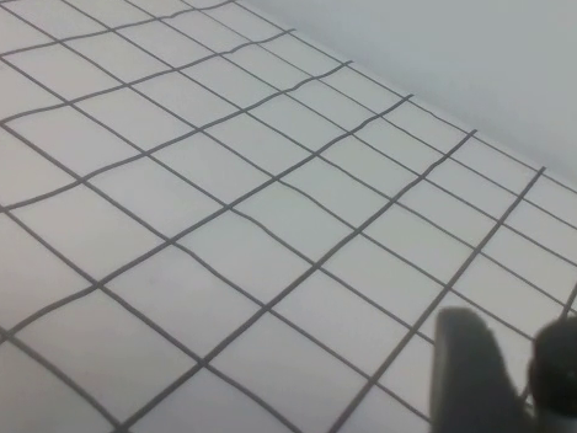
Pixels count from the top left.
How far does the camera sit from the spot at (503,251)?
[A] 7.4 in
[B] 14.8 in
[B] 14.8 in
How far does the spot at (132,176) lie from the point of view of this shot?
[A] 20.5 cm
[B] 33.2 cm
[B] 33.2 cm
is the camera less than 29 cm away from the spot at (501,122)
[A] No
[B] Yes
[A] No
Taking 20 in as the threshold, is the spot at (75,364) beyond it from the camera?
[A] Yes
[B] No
[B] No
